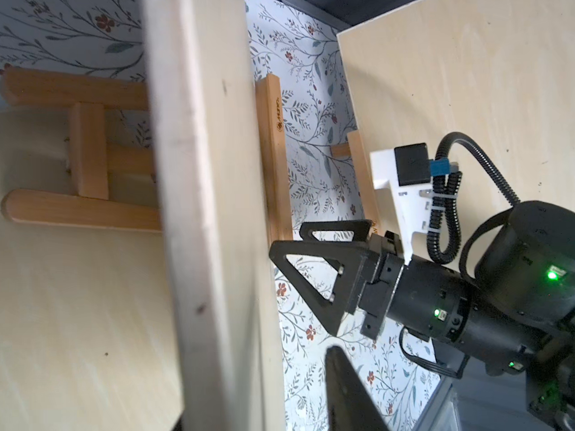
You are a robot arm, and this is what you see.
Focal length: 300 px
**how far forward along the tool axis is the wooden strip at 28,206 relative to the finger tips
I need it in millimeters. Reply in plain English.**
Depth-wise, along the approach, the wooden strip at 28,206 lies in front of the fingers by 93 millimeters.

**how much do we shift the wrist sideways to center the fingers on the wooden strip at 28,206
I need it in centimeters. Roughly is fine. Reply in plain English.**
The side-to-side move that centers the gripper on the wooden strip at 28,206 is 15 centimeters left.

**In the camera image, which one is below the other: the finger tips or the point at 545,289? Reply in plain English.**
In the camera image, the finger tips are below the point at 545,289.

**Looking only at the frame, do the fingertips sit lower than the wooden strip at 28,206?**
Yes.

